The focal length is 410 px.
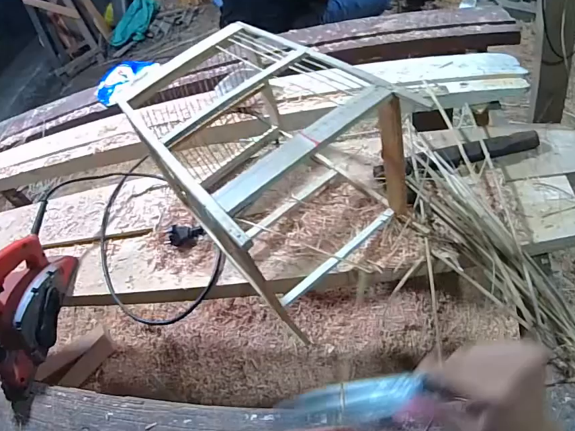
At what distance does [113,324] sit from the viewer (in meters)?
1.026

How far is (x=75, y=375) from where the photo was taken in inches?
37.30

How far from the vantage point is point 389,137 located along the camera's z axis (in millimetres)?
449

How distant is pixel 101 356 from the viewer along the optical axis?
962 mm

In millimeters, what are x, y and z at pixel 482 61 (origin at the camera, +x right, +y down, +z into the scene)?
(401, -317, 740)

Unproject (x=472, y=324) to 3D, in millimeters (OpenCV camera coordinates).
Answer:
(448, 264, 906)

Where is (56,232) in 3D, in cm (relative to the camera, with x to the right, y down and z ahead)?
(-46.1, 3.3, 73.4)

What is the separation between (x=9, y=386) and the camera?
1.669ft

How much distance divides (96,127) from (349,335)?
0.791 meters

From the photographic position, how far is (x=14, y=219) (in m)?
0.806

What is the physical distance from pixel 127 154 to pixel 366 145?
0.548 metres

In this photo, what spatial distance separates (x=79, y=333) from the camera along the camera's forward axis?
3.402 feet

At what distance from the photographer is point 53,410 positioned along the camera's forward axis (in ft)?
1.602

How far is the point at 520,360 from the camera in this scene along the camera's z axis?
26.0 centimetres

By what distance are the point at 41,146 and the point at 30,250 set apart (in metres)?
0.500
